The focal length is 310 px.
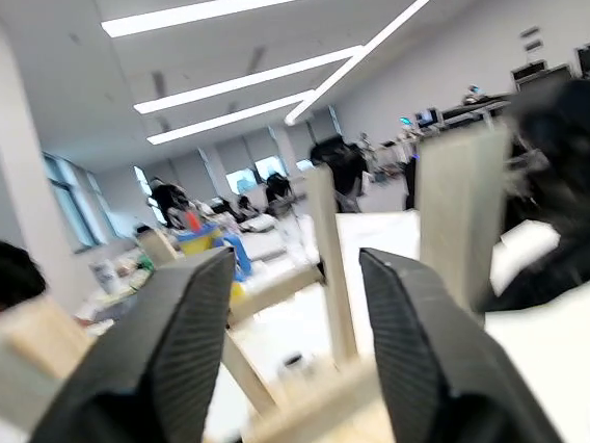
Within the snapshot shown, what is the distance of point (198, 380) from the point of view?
0.069 metres

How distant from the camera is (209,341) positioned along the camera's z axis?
76 millimetres

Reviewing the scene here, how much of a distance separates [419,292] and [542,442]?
0.030 meters

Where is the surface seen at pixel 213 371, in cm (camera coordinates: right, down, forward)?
(-2.0, 3.8, 7.7)

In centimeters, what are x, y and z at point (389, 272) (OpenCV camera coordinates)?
(2.2, 1.2, 7.4)

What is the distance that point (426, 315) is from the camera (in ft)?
0.200

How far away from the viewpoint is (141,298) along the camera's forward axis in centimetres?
6.7

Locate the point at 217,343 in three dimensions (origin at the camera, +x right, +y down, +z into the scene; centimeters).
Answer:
(-2.0, 3.2, 8.2)

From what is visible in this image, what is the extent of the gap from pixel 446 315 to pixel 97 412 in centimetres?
6.3

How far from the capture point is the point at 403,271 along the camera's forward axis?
0.073 m

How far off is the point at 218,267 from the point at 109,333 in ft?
0.101

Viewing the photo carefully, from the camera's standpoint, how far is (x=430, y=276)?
72mm

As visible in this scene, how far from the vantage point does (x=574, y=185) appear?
7.06 inches

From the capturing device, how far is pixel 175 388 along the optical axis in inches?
2.32

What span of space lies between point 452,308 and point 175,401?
0.188 feet

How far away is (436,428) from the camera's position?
5.2cm
